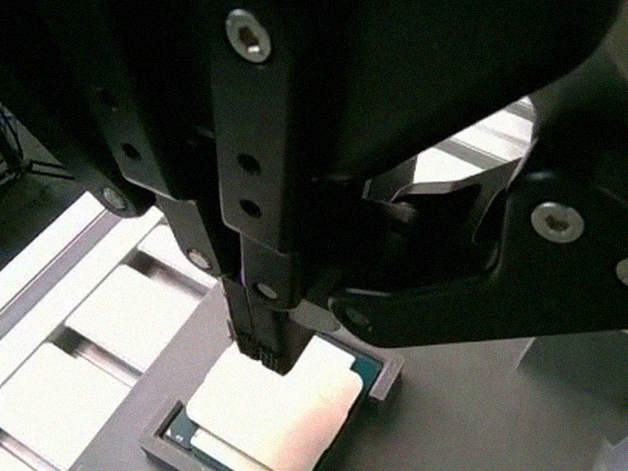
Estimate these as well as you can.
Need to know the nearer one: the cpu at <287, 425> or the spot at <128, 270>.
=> The cpu at <287, 425>.
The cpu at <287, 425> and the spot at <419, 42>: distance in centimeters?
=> 13.3 cm.
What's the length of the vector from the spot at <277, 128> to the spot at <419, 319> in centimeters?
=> 4.6 cm.
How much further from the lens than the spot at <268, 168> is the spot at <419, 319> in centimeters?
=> 2.0 cm.
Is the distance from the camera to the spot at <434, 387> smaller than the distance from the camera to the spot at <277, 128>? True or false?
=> False.
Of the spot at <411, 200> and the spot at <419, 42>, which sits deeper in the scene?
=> The spot at <411, 200>.
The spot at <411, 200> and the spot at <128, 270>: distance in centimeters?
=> 14.8 cm.
